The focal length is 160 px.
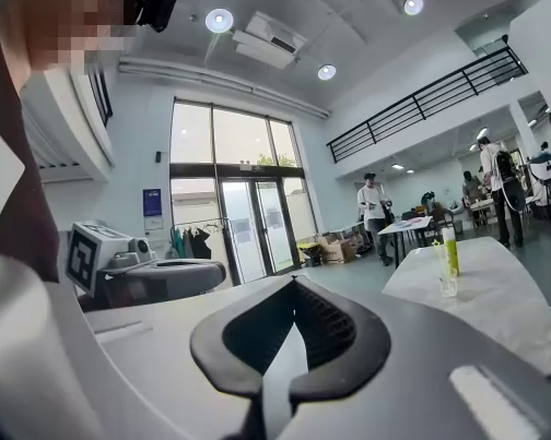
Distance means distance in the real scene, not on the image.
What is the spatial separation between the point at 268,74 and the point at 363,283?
5861mm

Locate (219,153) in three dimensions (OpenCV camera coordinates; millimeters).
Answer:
(-1297, -1467, 3481)

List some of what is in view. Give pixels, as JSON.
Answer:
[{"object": "cup", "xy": [447, 282]}]

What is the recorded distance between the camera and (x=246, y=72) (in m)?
3.565

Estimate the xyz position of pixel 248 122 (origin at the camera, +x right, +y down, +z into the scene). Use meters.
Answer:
(-0.782, -2.611, 4.024)

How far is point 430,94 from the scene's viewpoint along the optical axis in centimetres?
229.7

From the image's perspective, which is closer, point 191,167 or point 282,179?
point 191,167

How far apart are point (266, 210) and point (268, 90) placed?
3267 mm

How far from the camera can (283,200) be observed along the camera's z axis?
166.39 inches

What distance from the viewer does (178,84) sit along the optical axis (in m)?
2.811

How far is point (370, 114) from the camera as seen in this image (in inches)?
149.61

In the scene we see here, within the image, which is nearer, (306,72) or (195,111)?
(195,111)

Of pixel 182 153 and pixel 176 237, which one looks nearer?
pixel 176 237

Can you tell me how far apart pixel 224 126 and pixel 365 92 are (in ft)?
14.232

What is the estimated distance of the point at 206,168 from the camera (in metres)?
3.252

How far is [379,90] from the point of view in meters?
3.342

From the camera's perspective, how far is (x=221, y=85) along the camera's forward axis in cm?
316.5

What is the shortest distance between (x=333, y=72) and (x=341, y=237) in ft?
14.777
